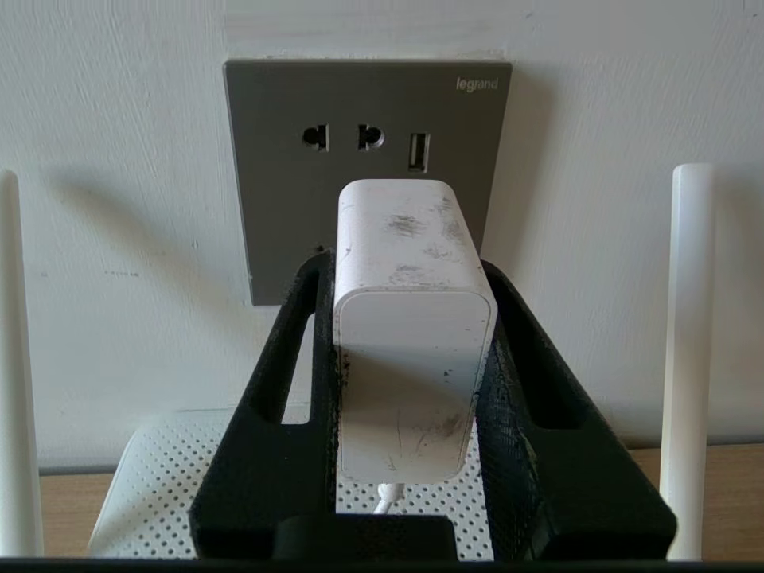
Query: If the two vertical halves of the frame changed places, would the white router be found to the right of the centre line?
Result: yes
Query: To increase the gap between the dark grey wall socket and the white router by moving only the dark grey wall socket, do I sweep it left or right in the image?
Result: right
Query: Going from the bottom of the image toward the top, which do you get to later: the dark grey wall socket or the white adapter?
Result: the dark grey wall socket
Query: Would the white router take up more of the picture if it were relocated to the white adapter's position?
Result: yes
